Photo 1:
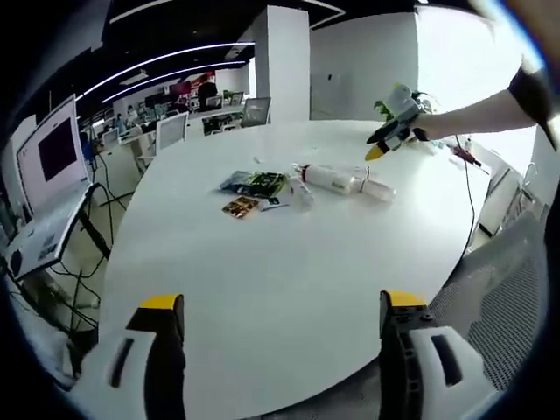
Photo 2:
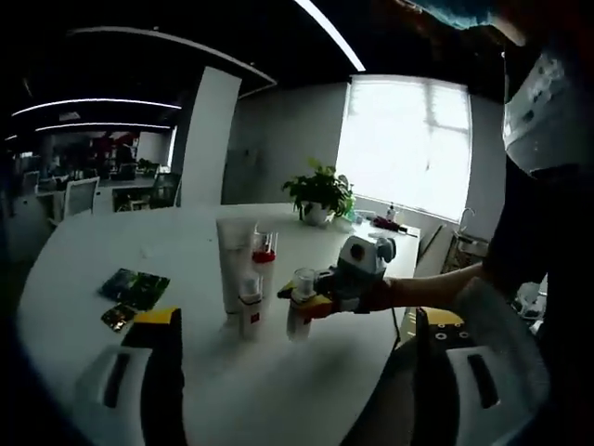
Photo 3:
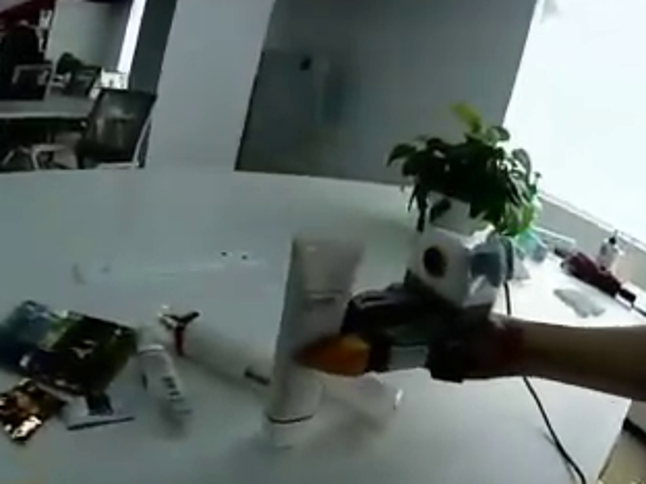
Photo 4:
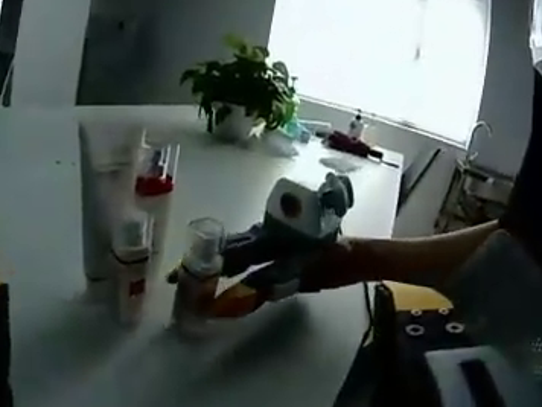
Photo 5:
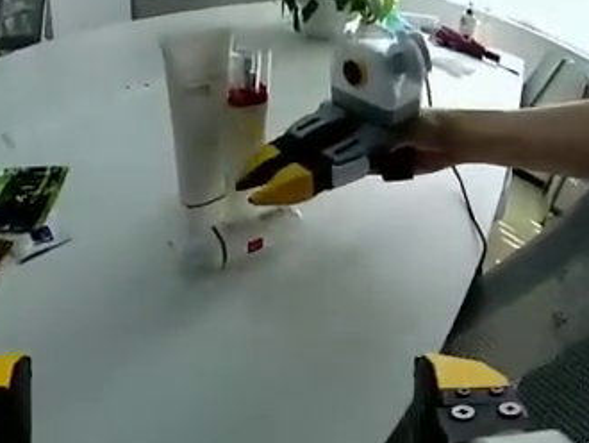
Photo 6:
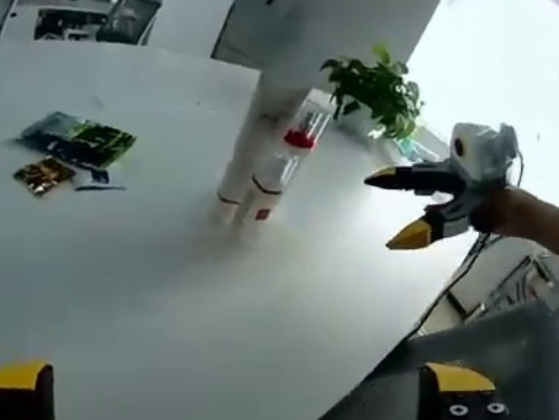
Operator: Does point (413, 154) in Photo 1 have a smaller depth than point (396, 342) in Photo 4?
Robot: no
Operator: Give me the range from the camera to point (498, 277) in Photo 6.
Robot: about 1.904 m
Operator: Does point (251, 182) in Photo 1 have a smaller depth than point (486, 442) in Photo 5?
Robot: no
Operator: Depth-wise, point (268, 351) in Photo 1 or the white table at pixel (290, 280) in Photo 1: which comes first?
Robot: point (268, 351) in Photo 1
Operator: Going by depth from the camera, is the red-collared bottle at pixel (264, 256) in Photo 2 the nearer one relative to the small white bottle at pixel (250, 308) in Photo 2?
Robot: no
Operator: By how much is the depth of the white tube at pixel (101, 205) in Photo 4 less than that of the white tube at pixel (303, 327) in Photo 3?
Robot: 0.063 m
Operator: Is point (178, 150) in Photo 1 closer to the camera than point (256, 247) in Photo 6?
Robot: no
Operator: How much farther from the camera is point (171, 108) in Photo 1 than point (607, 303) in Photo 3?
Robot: 2.139 m
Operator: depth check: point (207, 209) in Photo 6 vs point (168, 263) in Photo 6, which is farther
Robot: point (207, 209) in Photo 6
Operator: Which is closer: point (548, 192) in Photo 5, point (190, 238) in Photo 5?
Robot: point (190, 238) in Photo 5
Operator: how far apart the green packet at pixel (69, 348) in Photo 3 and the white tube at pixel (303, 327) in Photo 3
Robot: about 0.254 m
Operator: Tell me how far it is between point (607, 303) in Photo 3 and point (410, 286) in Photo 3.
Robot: about 1.071 m
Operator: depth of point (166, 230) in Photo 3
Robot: about 0.731 m
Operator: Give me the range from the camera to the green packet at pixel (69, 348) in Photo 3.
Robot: about 0.374 m
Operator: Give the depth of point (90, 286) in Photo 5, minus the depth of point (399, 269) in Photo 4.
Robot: -0.087 m
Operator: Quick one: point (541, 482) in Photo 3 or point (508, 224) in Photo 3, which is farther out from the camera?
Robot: point (508, 224) in Photo 3
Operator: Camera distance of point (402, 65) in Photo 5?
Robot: about 0.281 m
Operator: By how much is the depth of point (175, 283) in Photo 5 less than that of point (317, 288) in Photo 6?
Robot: 0.053 m
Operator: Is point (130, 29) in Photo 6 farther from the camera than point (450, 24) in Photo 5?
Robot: no
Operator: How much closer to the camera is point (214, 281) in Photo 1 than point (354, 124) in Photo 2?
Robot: 2.155 m
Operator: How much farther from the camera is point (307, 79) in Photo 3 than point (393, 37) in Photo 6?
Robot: 1.153 m
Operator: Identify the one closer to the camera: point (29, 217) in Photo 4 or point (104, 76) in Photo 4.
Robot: point (29, 217) in Photo 4
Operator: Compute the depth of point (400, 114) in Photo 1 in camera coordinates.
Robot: about 0.298 m
